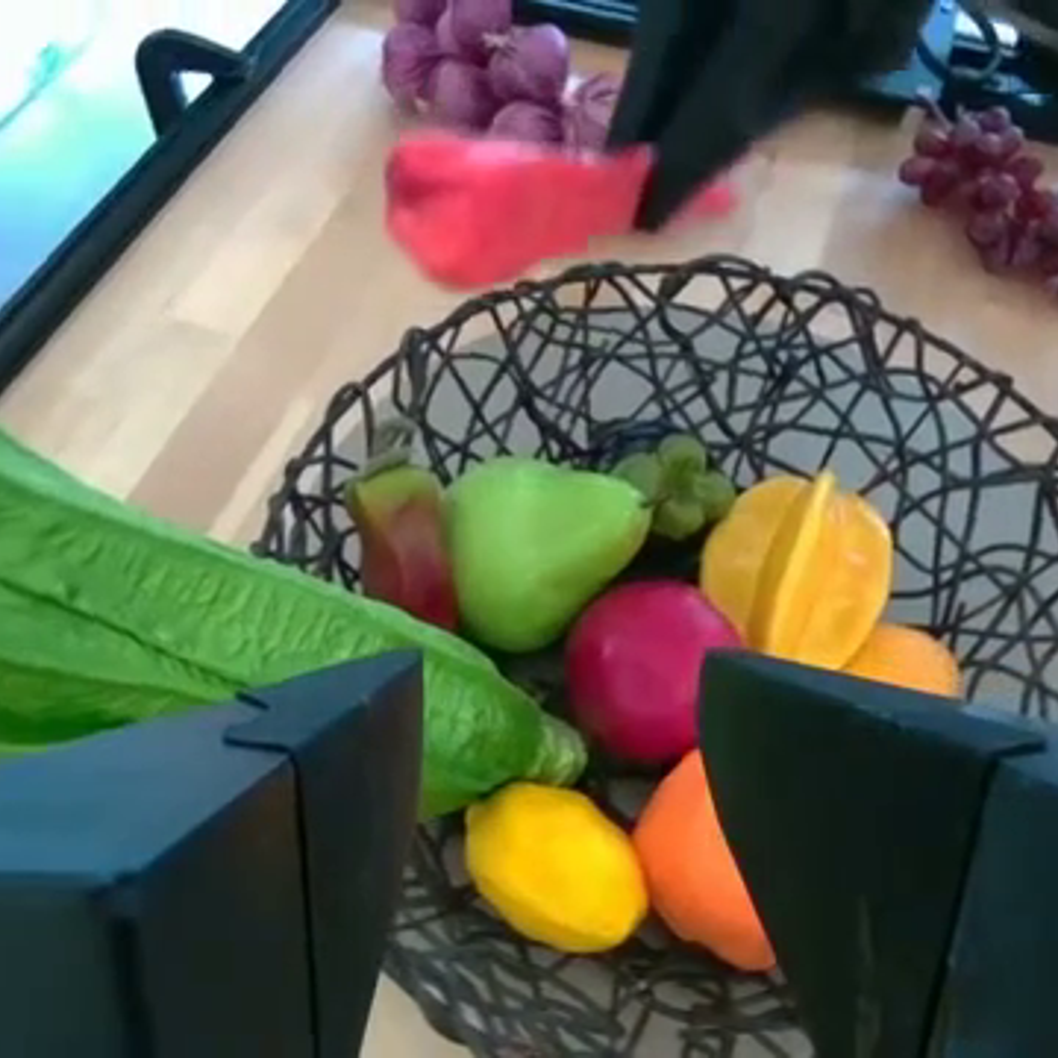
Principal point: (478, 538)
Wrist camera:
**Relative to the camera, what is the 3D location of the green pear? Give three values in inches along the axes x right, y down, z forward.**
(1.0, -0.1, 14.4)

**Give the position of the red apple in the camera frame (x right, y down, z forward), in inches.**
(2.4, 1.4, 13.7)

